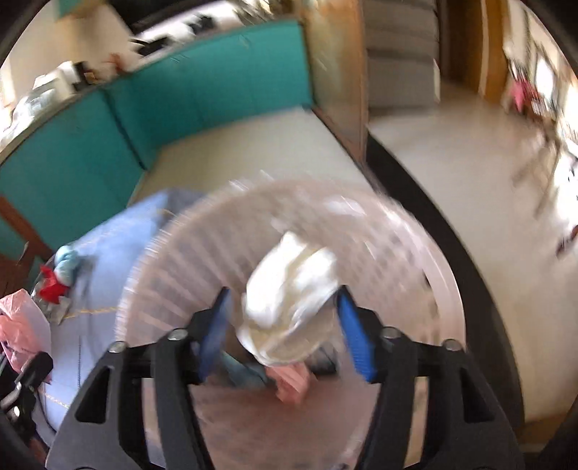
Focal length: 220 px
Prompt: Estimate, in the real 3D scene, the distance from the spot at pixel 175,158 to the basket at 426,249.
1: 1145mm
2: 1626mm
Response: 2

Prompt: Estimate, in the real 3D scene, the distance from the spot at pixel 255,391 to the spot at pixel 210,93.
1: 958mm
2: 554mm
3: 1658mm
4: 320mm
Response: 3

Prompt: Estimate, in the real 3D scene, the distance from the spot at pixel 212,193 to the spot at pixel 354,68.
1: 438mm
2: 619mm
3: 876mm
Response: 3

